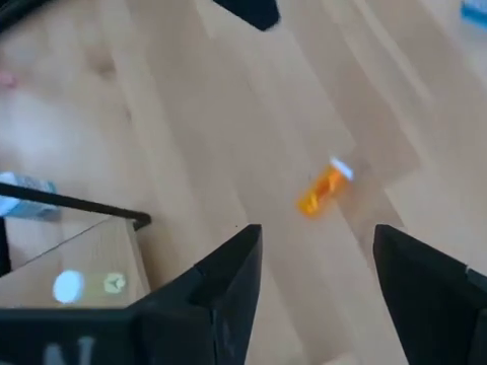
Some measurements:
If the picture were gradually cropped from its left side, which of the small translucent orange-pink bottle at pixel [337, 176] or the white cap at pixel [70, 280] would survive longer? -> The small translucent orange-pink bottle
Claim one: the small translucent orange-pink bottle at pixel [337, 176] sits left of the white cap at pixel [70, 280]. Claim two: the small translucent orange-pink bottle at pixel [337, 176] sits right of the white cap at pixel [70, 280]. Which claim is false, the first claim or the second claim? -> The first claim
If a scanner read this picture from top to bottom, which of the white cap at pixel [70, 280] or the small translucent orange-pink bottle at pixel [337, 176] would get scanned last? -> The white cap
